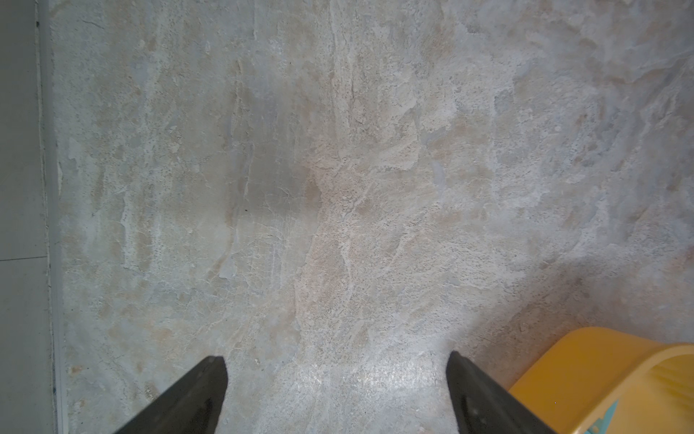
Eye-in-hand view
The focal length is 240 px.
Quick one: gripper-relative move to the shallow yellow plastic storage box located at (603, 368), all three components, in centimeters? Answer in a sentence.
For the jaws to reach the shallow yellow plastic storage box located at (603, 368), they need to travel 17.4cm right, 6.2cm down and 3.9cm forward.
